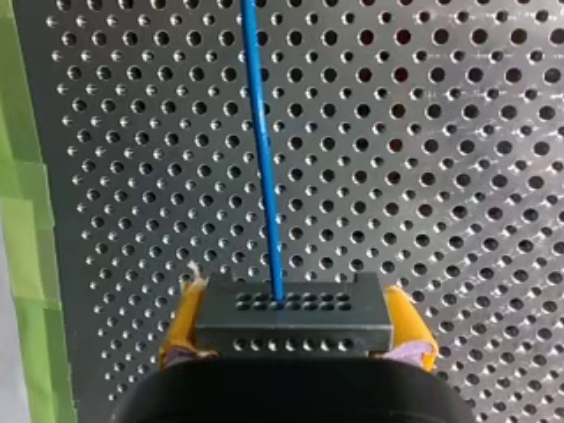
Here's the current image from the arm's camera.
<question>the camera and point (240, 73) more than 500 millimeters apart?</question>
<answer>no</answer>
<question>Looking at this photo, what's the depth of point (496, 385)? (Unit: mm)</question>
<answer>360 millimeters from the camera.</answer>
<question>i need the depth for point (515, 219)
(Unit: mm)</question>
<answer>319 millimeters, roughly.</answer>
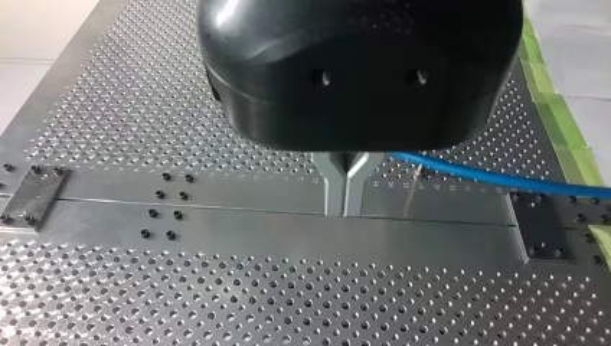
<question>the camera and point (404, 189) more than 400 millimeters apart?</question>
<answer>yes</answer>
<question>Looking at this photo, what's the depth of point (110, 273)? (Unit: mm)</question>
<answer>490 millimeters from the camera.</answer>
<question>i need the depth for point (199, 185)
(Unit: mm)</question>
<answer>573 millimeters, roughly.</answer>
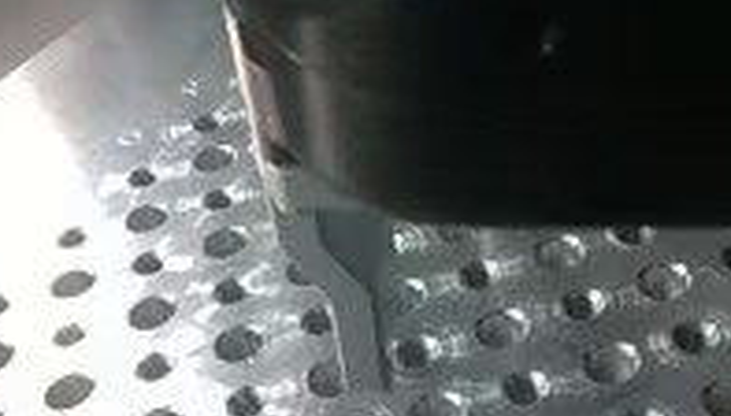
<question>the camera and point (213, 135) more than 400 millimeters apart?</question>
<answer>no</answer>
<question>Looking at this photo, what's the depth of point (243, 313)? (Unit: mm)</question>
<answer>201 millimeters from the camera.</answer>
<question>i need the depth for point (491, 339)
(Unit: mm)</question>
<answer>182 millimeters, roughly.</answer>
